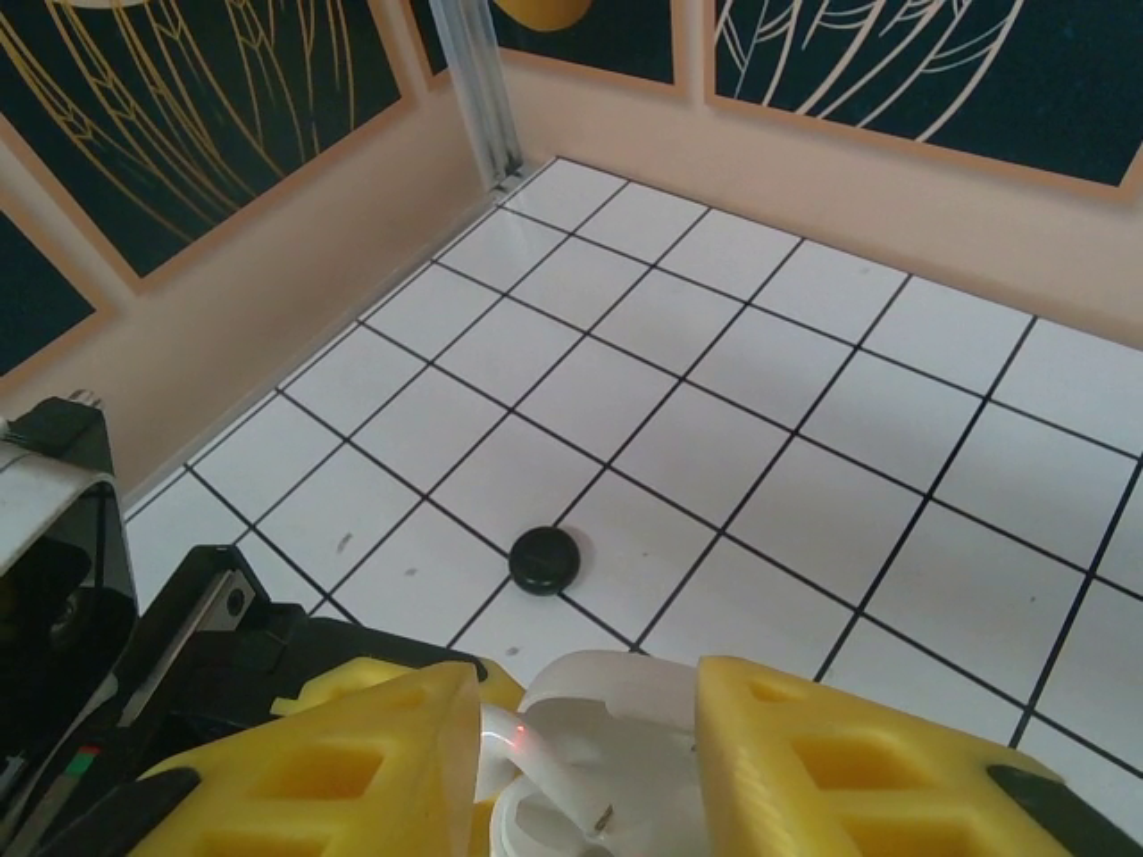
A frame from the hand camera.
Teleop here, how wide is the round black disc so I can set the jaws? -> 4.7 centimeters
Estimate how far from the lens the round black disc is. -> 47.6 centimeters
